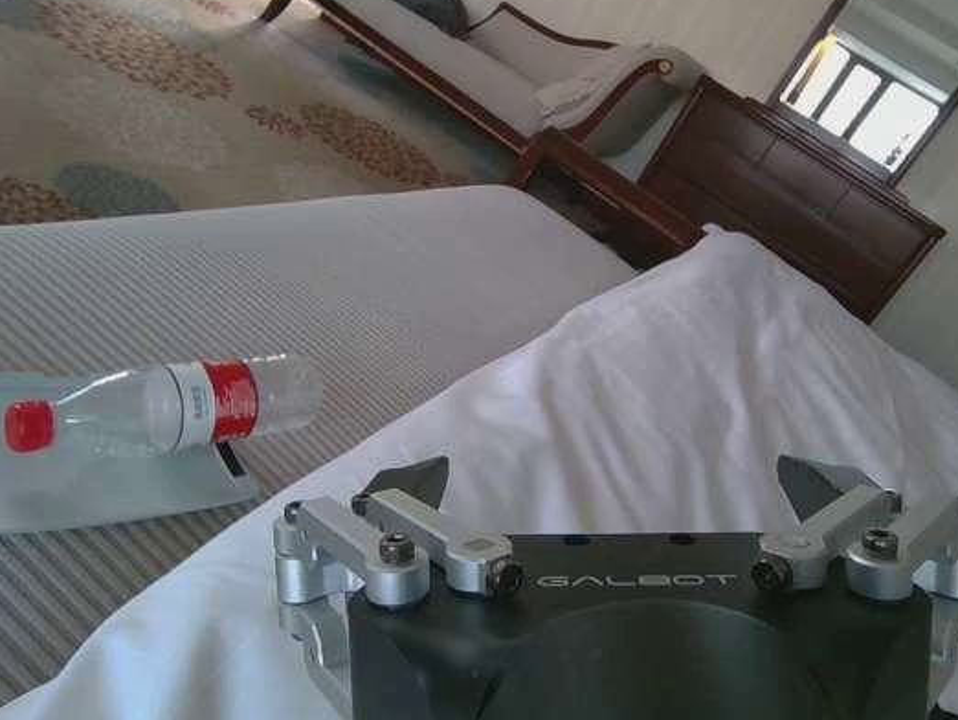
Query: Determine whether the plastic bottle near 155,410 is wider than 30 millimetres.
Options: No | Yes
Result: Yes
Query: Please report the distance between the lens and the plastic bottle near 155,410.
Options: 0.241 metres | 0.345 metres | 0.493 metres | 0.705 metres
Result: 0.493 metres
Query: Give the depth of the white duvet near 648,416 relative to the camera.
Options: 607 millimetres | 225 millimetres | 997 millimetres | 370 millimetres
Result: 607 millimetres
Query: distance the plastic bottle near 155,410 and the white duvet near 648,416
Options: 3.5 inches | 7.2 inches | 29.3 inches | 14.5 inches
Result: 14.5 inches
